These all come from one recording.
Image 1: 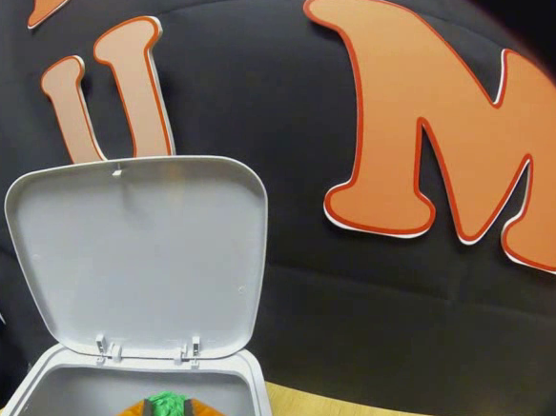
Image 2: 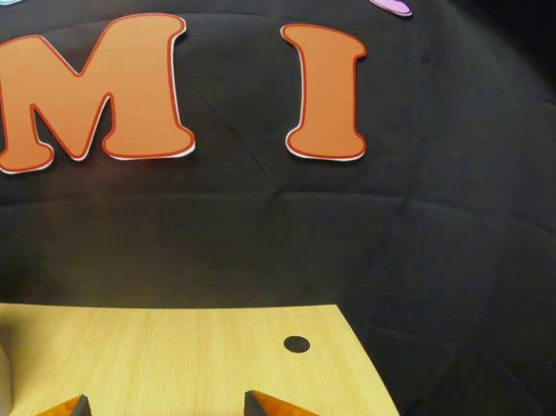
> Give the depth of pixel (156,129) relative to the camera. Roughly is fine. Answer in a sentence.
The distance from the camera to pixel (156,129) is 43 cm.
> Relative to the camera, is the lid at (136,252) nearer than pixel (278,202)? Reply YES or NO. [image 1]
YES
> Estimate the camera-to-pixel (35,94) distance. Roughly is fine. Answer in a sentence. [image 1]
The estimated depth of pixel (35,94) from the camera is 37 cm.
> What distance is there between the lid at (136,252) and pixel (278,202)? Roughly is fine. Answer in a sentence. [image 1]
The real-world distance between the lid at (136,252) and pixel (278,202) is approximately 18 cm.
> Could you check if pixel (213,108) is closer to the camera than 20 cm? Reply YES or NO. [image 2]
NO
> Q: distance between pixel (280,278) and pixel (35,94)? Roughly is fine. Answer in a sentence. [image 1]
Taking depth into account, pixel (280,278) and pixel (35,94) are 50 cm apart.
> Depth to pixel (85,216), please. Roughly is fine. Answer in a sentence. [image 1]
The depth of pixel (85,216) is 17 cm.
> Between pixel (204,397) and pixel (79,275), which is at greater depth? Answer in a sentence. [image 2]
Measured from the camera, the farther of pixel (204,397) and pixel (79,275) is pixel (79,275).
